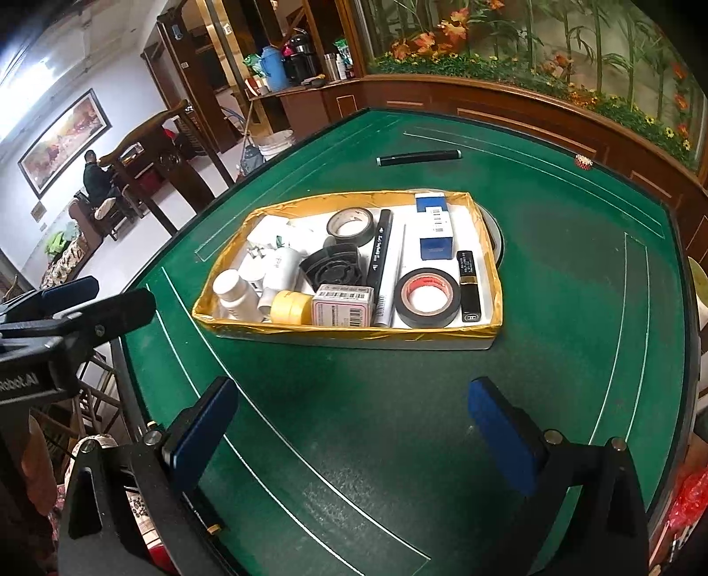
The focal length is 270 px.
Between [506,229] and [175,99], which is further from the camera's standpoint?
[175,99]

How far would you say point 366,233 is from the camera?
0.304 m

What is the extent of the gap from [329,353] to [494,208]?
0.273 metres

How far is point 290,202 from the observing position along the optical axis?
336mm

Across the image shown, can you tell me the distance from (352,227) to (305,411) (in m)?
0.218

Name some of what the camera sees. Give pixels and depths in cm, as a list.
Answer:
- yellow-rimmed cardboard tray (345, 331): 20.4 cm
- green felt counter (376, 421): 20.0 cm

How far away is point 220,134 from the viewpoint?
117.31 inches

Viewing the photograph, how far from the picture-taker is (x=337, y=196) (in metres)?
0.320

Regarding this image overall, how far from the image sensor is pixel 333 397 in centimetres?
21.9

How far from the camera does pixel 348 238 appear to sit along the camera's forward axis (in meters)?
0.300

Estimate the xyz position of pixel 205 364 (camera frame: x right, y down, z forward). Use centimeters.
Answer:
(-16.5, 7.5, 26.4)

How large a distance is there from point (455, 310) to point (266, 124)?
92.47 inches

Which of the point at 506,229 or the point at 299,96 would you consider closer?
the point at 506,229

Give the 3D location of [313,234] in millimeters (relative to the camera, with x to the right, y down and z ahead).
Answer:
(-44, -71, 299)

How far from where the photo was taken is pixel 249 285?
25.5 centimetres

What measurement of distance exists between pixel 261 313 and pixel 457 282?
0.199 m

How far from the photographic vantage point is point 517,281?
0.242 meters

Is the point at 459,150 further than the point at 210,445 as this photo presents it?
Yes
